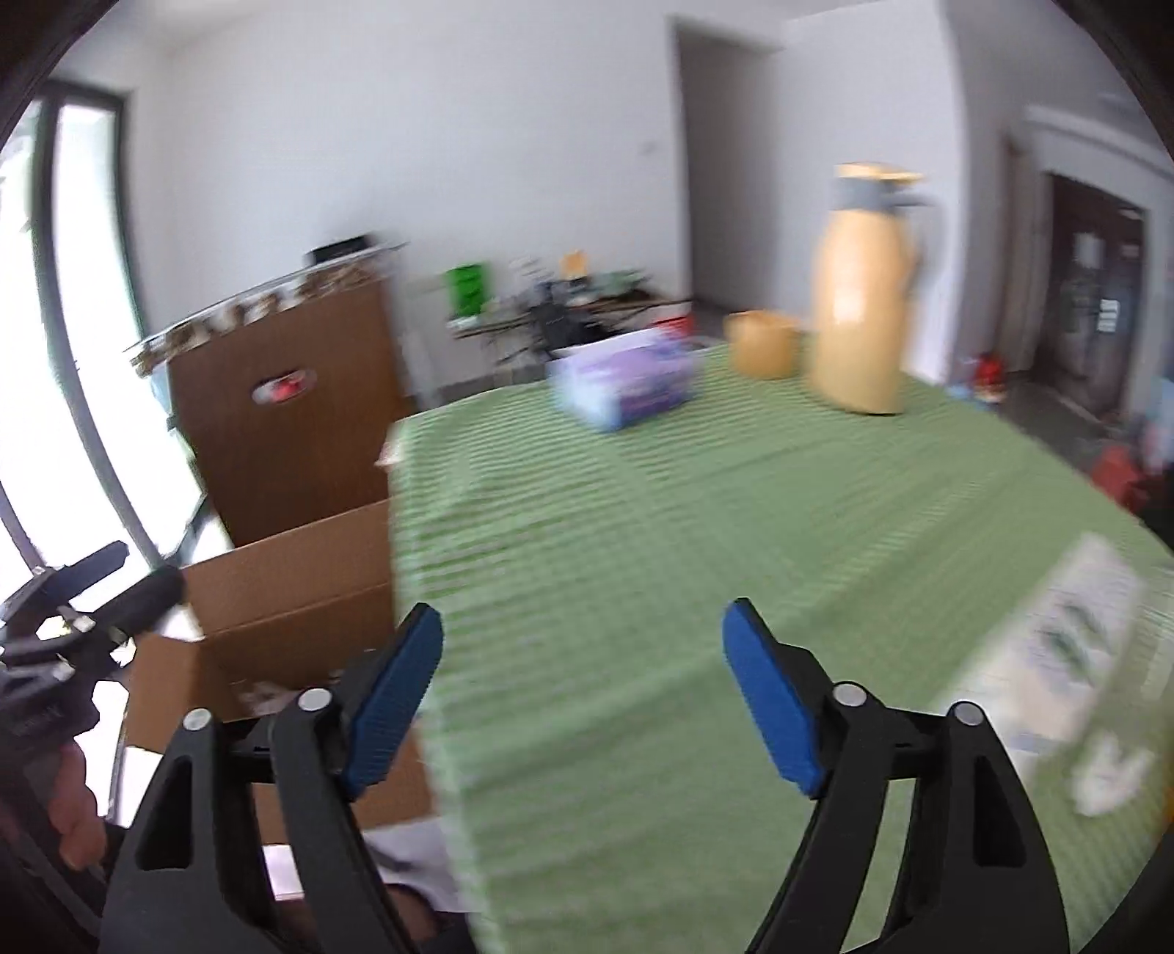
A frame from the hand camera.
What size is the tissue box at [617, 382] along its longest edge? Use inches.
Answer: 6.8 inches.
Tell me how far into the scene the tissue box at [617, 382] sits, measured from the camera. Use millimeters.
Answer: 454 millimeters.
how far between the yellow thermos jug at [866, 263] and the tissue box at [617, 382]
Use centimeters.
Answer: 33.3 centimeters.
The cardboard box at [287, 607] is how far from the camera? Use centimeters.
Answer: 38.9 centimeters.
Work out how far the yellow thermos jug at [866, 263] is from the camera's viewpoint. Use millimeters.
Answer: 401 millimeters.
